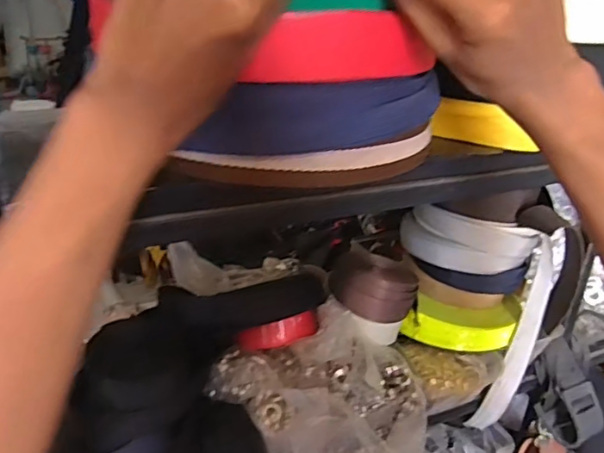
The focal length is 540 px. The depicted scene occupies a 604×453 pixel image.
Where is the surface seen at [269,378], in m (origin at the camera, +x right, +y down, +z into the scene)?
(-0.029, 0.132, 0.470)

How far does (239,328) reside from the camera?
0.515 m

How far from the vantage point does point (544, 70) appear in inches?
11.98

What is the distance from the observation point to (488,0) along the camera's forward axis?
0.881 feet

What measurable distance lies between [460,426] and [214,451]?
34.3 centimetres

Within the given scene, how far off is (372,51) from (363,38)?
1.0cm

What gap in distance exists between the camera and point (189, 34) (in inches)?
9.28

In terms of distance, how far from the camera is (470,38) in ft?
0.929

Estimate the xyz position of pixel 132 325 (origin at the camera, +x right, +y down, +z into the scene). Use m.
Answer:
(-0.146, 0.085, 0.464)

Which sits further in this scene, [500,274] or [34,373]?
[500,274]

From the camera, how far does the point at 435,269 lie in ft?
1.870

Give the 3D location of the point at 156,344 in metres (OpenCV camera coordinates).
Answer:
(-0.126, 0.102, 0.469)

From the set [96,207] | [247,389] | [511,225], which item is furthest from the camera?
[511,225]

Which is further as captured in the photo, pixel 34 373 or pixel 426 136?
pixel 426 136

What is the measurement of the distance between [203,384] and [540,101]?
0.361 m

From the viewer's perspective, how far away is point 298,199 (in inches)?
15.61

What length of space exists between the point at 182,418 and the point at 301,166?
0.829ft

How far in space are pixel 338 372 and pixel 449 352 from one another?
15.2 cm

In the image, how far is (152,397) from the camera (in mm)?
448

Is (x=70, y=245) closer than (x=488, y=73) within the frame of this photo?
Yes

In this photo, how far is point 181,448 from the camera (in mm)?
454

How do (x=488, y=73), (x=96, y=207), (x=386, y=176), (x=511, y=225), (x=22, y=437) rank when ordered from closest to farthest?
1. (x=22, y=437)
2. (x=96, y=207)
3. (x=488, y=73)
4. (x=386, y=176)
5. (x=511, y=225)

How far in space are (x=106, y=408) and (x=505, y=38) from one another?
0.386 metres
